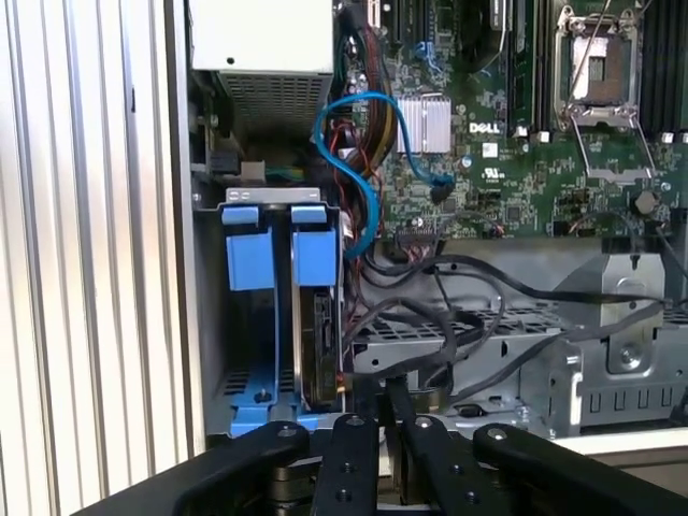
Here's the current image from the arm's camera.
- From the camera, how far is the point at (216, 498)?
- 99 millimetres
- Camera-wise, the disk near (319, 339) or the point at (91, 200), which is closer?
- the disk near (319, 339)
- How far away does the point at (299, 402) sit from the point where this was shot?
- 227 millimetres
